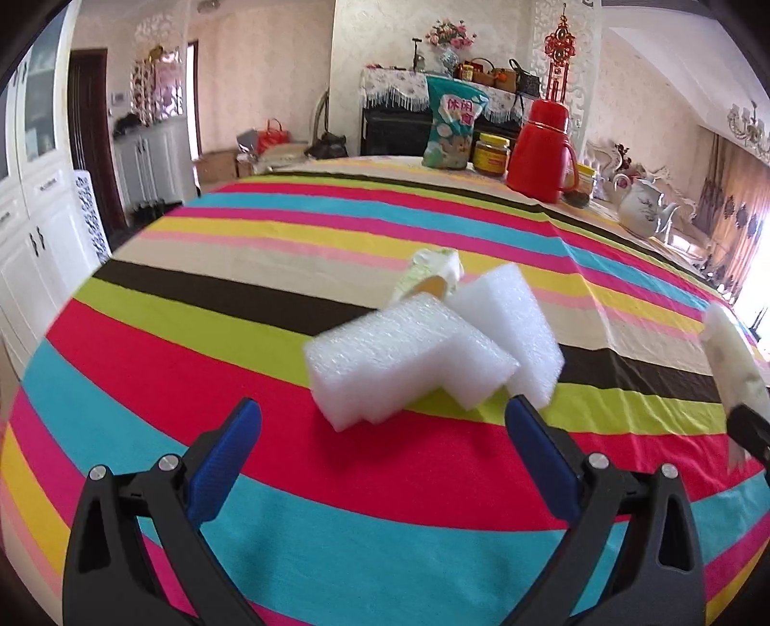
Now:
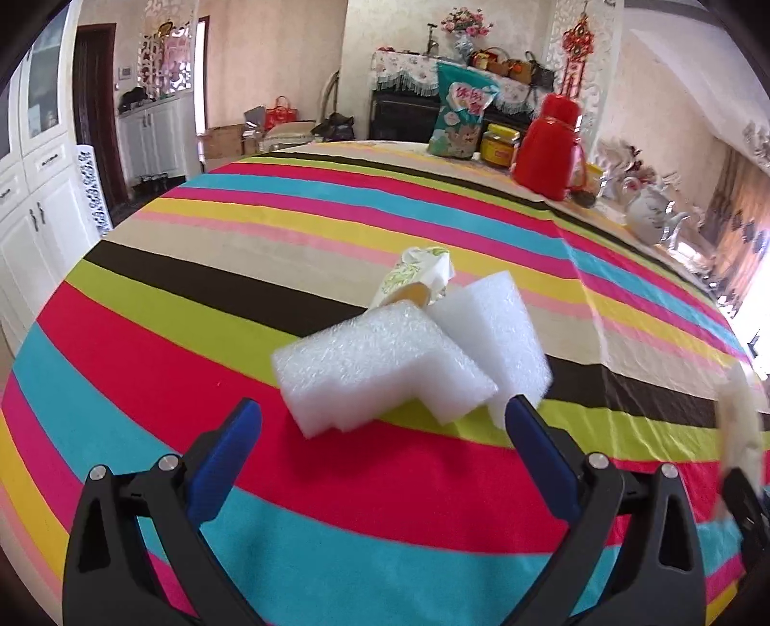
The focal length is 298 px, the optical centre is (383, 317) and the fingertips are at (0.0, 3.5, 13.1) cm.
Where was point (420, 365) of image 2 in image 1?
[445, 349]
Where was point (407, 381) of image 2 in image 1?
[434, 366]
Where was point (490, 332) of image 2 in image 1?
[505, 317]
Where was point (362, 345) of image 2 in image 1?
[389, 333]
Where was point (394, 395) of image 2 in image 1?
[421, 382]
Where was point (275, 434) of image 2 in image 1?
[304, 429]
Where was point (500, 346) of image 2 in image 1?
[515, 331]
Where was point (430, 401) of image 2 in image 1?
[455, 387]
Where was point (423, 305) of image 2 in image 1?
[441, 296]
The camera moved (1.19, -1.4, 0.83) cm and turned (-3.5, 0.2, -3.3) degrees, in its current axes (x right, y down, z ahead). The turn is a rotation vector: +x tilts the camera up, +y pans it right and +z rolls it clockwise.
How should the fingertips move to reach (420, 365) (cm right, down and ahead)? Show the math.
Same point in image 1: (445, 349)
Lens distortion: small
Corrected for the turn = (445, 349) rotated by (3.5, -0.2, 3.3) degrees = (442, 334)
Parallax in y = 334 - 365 = -31 px
Pixels from centre = 334 - 317 = 17 px
Depth = (focal length * move down - pixels from centre * move ahead) / parallax = (298 * (-1.4) - 17 * 0.83) / (-31) = (-417.2 - 14.11) / (-31) = -431.31 / (-31) = 13.9 cm
Right of the camera = (x - centre x) * depth / focal length = (420 - 383) * 13.9 / 298 = 1.7 cm
Down from the camera = (y - centre y) * depth / focal length = (365 - 317) * 13.9 / 298 = 2.2 cm
From the fingertips = (right, down, depth) - fingertips = (1.7, 2.2, 13.9) - (0.0, 3.5, 13.1) = (1.7, -1.3, 0.8) cm
Would closing now pinch that exact spot? maybe
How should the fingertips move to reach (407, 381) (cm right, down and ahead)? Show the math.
Same point in image 1: (434, 366)
Lens distortion: small
Corrected for the turn = (434, 366) rotated by (3.5, -0.2, 3.3) degrees = (430, 350)
Parallax in y = 350 - 381 = -31 px
Pixels from centre = 350 - 317 = 33 px
Depth = (focal length * move down - pixels from centre * move ahead) / parallax = (298 * (-1.4) - 33 * 0.83) / (-31) = (-417.2 - 27.39) / (-31) = -444.59 / (-31) = 14.3 cm
Right of the camera = (x - centre x) * depth / focal length = (407 - 383) * 14.3 / 298 = 1.2 cm
Down from the camera = (y - centre y) * depth / focal length = (381 - 317) * 14.3 / 298 = 3.1 cm
From the fingertips = (right, down, depth) - fingertips = (1.2, 3.1, 14.3) - (0.0, 3.5, 13.1) = (1.2, -0.4, 1.2) cm
Would closing now pinch that exact spot? maybe
